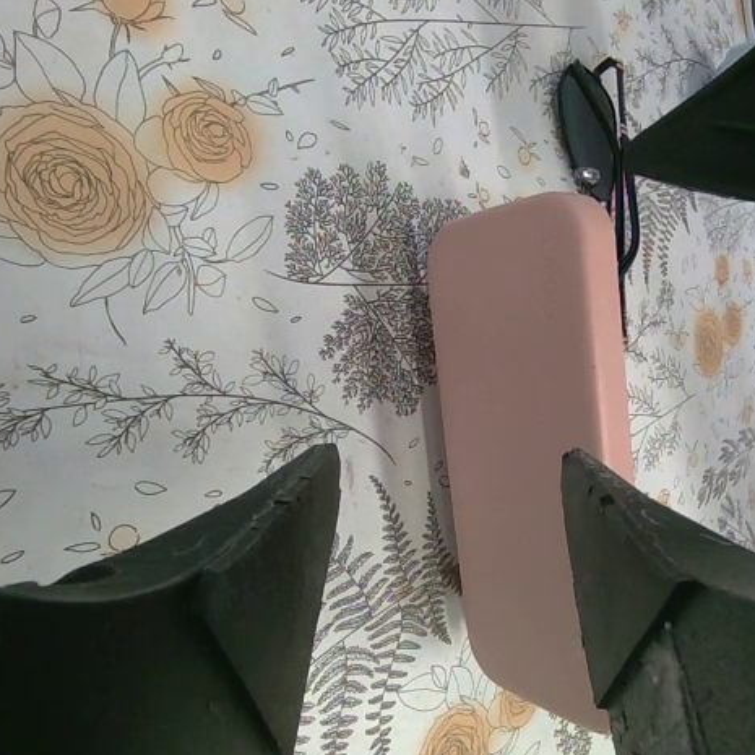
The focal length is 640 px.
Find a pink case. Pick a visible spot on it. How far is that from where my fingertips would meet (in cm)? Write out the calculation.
Where the fingertips would meet: at (447, 463), depth ≈ 14.9 cm
Pink case: at (523, 270), depth ≈ 18.5 cm
Forward = object depth − fingertip depth = 18.5 − 14.9 = 3.6 cm
Right of the fingertips ≈ 2.2 cm
Down from the fingertips ≈ -5.2 cm
Total distance = √(forward² + right² + down²) = √(3.6² + 2.2² + (-5.2)²) = 6.7 cm
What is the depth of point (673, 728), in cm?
7.6
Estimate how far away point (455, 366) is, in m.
0.214
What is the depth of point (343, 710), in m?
0.212
